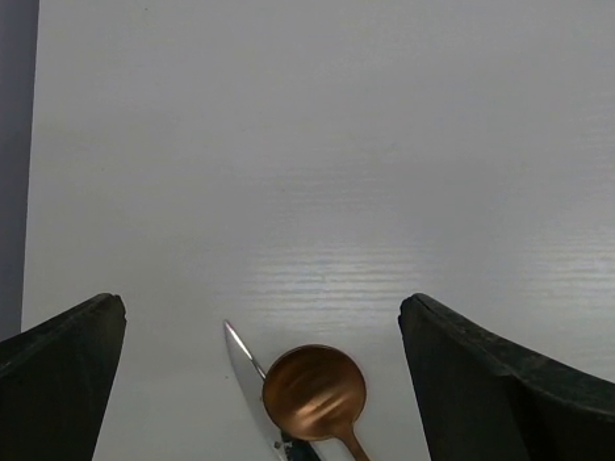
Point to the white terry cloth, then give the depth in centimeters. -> I can't find the white terry cloth in this picture.
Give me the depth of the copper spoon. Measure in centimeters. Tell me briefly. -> Estimated at 23.6 cm.
